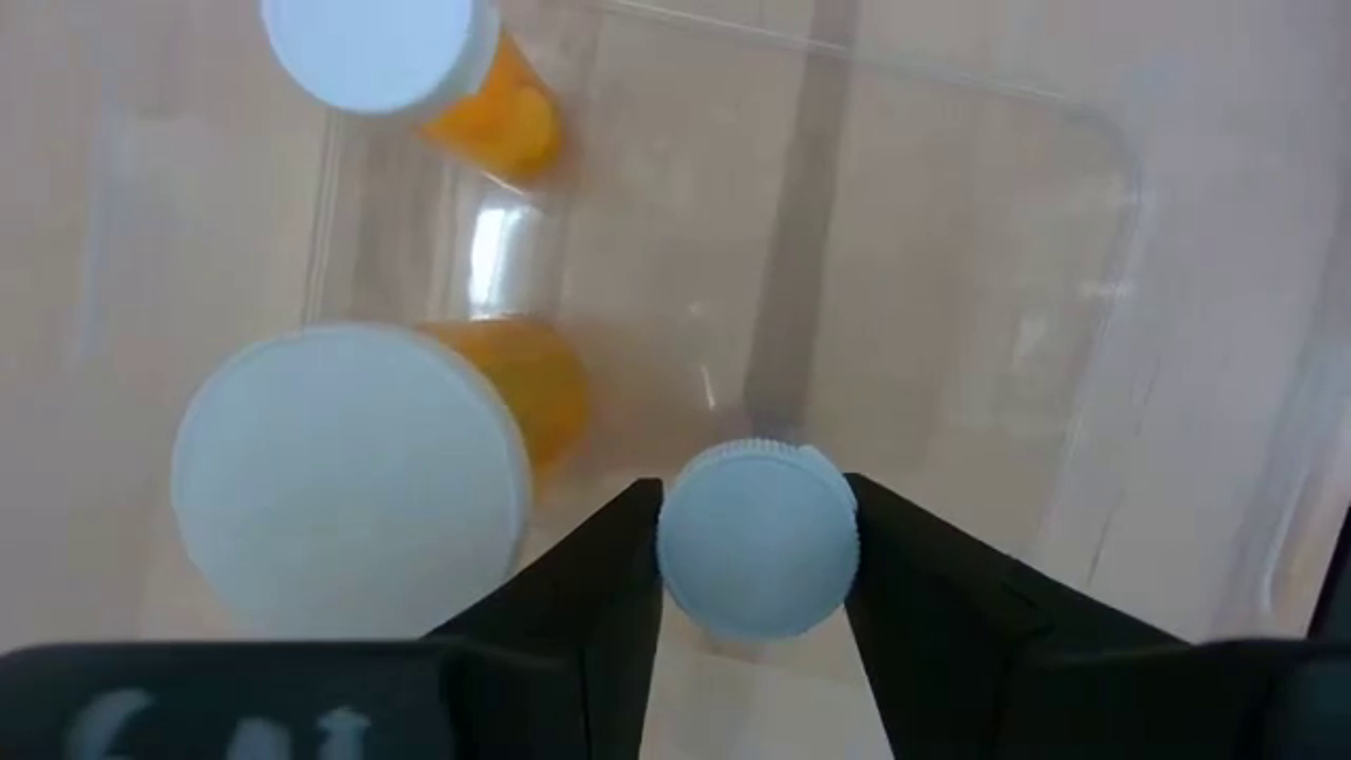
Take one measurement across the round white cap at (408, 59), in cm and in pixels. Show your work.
Actual span ≈ 2.4 cm
Edge pixels: (279, 59), (490, 59)
Span in pixels = 490 - 279 = 211 px
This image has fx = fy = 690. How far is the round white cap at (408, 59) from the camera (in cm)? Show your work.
Distance from the camera = focal length * actual span / span in pixels = 690 * 2.4 / 211 = 7.8 cm
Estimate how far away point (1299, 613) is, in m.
0.159
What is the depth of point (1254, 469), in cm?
15.4
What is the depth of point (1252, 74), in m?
0.141
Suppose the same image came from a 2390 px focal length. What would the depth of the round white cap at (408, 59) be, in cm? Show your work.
Distance from the camera = focal length * actual span / span in pixels = 2390 * 2.4 / 211 = 27.2 cm
